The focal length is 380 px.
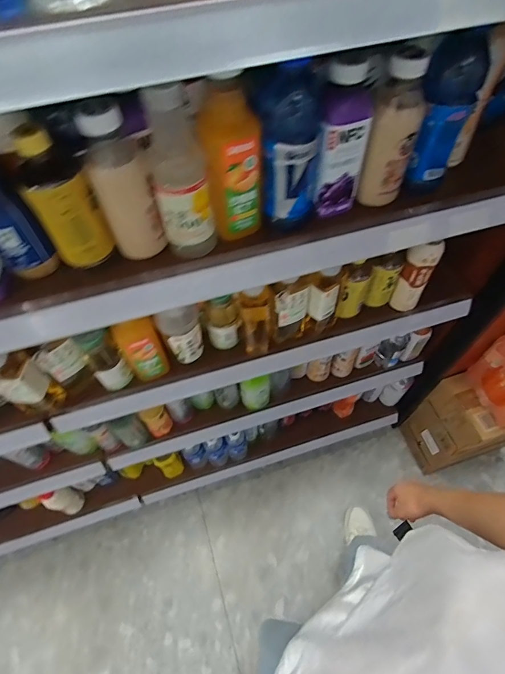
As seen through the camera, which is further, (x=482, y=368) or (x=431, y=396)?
(x=431, y=396)

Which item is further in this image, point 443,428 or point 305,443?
point 305,443

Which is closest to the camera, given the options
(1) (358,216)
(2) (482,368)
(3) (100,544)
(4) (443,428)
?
(1) (358,216)

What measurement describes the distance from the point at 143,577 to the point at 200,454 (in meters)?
0.508

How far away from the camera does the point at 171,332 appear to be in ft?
2.106

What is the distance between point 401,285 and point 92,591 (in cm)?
135.7

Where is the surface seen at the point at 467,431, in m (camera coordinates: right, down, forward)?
(0.621, 0.275, 1.114)

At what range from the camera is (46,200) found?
1.322 feet

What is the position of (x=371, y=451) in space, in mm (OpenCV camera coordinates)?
(439, 420, 1415)

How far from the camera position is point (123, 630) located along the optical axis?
1209 millimetres

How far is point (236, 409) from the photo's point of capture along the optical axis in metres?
1.060

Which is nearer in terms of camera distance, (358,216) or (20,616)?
(358,216)

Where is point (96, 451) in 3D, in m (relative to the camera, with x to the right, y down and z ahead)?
(-0.399, 0.294, 0.986)

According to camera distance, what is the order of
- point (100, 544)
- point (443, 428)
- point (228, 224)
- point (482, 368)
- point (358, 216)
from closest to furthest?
point (228, 224) < point (358, 216) < point (482, 368) < point (443, 428) < point (100, 544)

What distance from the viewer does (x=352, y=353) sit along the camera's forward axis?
3.210ft

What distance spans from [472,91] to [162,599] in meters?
1.494

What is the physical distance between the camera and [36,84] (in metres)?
0.324

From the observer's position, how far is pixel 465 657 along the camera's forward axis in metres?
0.220

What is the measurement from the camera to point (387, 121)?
453 mm

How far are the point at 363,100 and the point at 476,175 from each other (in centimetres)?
42.3

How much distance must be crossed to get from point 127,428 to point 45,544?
0.765 metres

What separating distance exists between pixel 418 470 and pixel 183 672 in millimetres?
996

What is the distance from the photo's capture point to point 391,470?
139.1 centimetres
